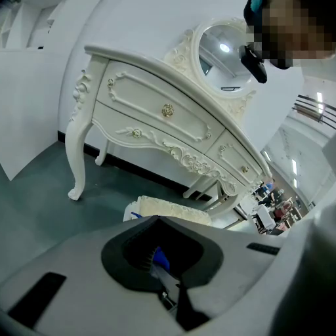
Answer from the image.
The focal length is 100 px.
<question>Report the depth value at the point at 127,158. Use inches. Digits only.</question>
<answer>32.8</answer>
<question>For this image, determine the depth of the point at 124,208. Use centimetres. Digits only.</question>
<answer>65.5</answer>
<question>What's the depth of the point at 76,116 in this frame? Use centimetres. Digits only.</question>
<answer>21.7</answer>
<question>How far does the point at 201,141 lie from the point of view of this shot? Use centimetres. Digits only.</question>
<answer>32.1</answer>
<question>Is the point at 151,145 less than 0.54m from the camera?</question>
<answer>yes</answer>
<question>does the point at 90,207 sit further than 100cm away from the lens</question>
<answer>no</answer>
